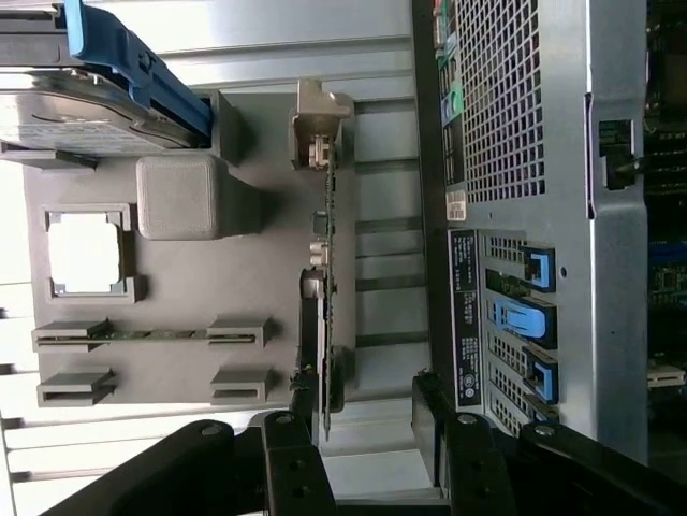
Q: I wonder if the spot at <373, 99> is further away from the camera than the spot at <612, 215>.
A: Yes
Q: What is the distance between the spot at <337, 313> and the spot at <301, 434>, measured point to point? Give it in centimeters. No need to be exact. Reply in plain English.
A: The segment joining the spot at <337, 313> and the spot at <301, 434> has a length of 19 cm.
Q: Please report the distance between the lens and the spot at <337, 313>. Give it in centimeters. No need to be exact. Reply in plain English.
A: Judging by eye, the spot at <337, 313> is 29 cm from the camera.
Q: From the spot at <546, 228>, how far is the spot at <373, 99>? Give it in centimeters. No need to be exact. Reply in plain English.
A: Between the spot at <546, 228> and the spot at <373, 99>, the distance is 17 cm.
Q: Say the depth of the spot at <546, 228>. Give it in centimeters. No need to be exact. Reply in plain English.
A: The camera is separated from the spot at <546, 228> by 15 cm.
Q: Depth-wise, which is further back, the spot at <447, 217> or the spot at <547, 339>? Reply in plain English.
A: Of the spot at <447, 217> and the spot at <547, 339>, the more distant from the viewpoint is the spot at <447, 217>.
